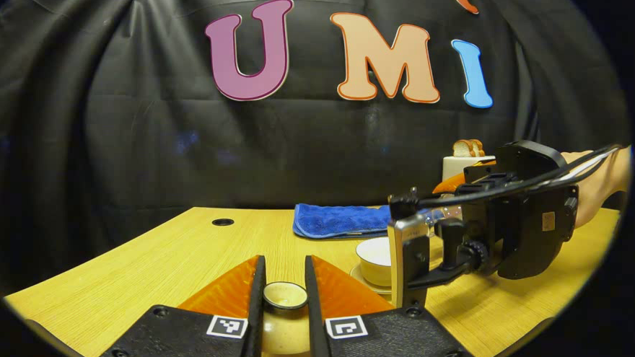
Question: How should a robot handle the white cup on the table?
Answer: Grip it gently and keep it upright.

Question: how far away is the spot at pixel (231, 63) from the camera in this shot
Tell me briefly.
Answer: About 0.516 m.

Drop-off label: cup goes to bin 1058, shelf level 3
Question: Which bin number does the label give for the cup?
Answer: Bin 1058

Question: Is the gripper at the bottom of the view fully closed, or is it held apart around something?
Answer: It is partly open, with its fingers held apart around an object.

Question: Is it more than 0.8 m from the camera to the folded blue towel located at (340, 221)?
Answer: no

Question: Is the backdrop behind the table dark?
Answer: Yes, it is dark.

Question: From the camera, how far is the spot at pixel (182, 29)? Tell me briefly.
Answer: It's 0.480 m away.

